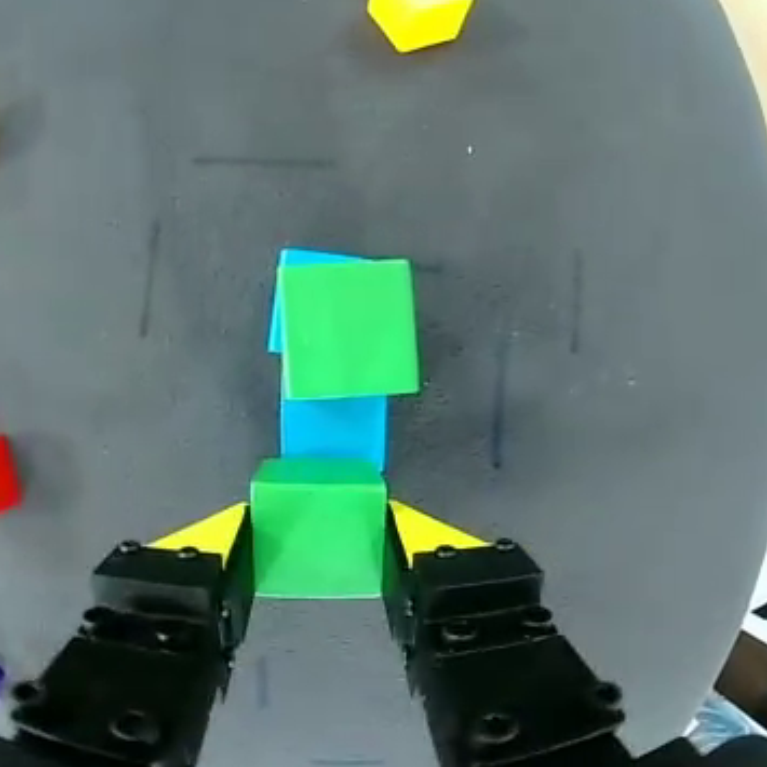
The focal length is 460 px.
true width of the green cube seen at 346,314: 28 millimeters
